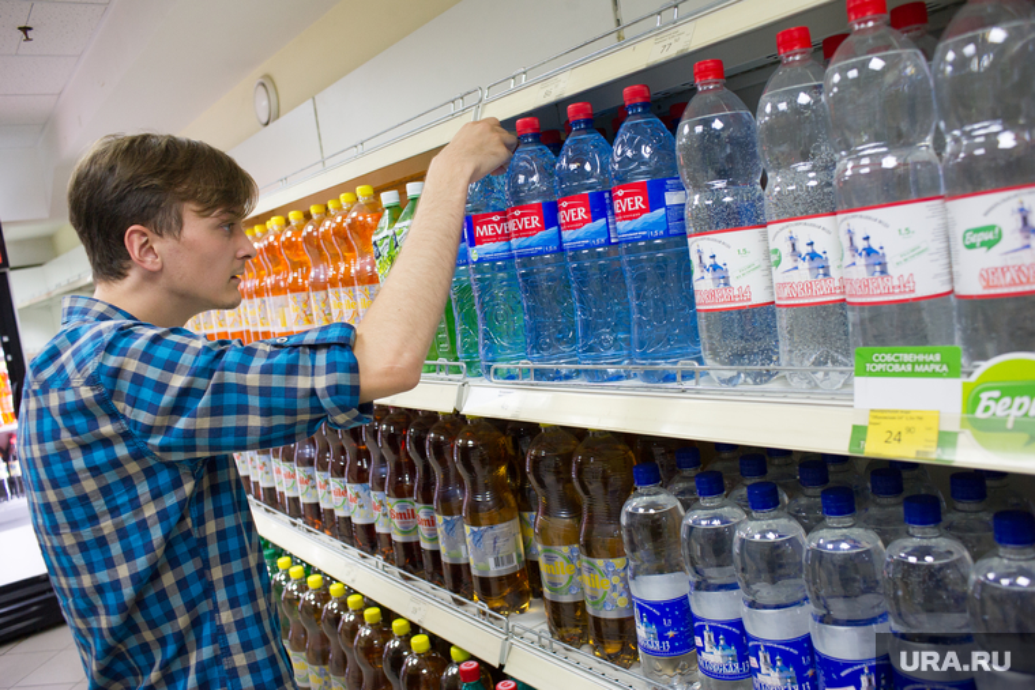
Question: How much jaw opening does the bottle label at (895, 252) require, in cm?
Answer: About 8.6 centimeters across.

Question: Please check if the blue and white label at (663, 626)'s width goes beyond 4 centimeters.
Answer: yes

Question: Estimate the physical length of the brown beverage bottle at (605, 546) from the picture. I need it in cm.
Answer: Maybe 29.2 centimeters.

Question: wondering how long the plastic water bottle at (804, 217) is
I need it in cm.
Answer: I'd say 34.3 centimeters.

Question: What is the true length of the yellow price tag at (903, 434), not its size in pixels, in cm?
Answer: I'd say 5.6 centimeters.

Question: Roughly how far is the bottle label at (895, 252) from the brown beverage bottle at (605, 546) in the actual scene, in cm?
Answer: Around 56.4 centimeters.

